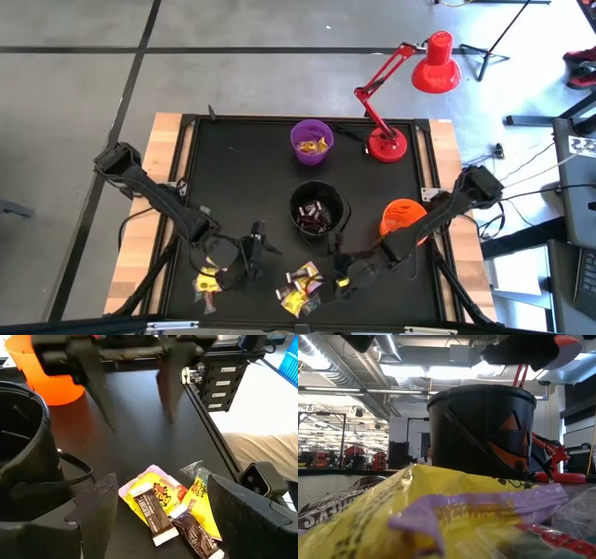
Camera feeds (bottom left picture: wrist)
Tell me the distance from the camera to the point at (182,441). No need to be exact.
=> 38 centimeters
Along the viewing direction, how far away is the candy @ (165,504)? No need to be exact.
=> 28 centimeters
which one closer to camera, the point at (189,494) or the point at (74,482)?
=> the point at (74,482)
